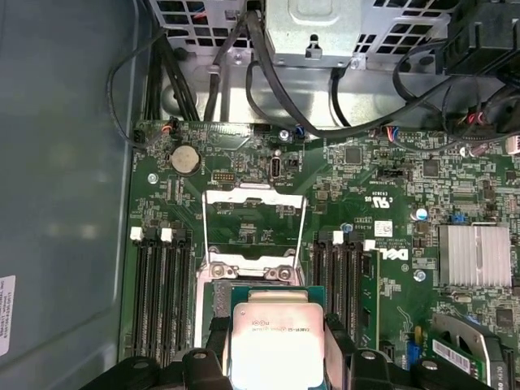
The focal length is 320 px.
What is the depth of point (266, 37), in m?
0.166
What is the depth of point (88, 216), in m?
0.182
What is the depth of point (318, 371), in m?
0.146
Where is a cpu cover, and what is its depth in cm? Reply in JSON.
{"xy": [256, 197], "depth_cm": 23.4}
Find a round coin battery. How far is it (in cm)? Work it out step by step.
Pixel: (184, 159)
Opposite edges: (174, 149), (196, 171)
Span in the image = √((196 - 174)² + (171 - 149)²) = 31 px
True span ≈ 2.2 cm
Depth = focal length × true span / span in the image = 320 × 2.2 / 31 = 22.7 cm
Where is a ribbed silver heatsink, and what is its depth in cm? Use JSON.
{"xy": [476, 256], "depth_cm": 22.1}
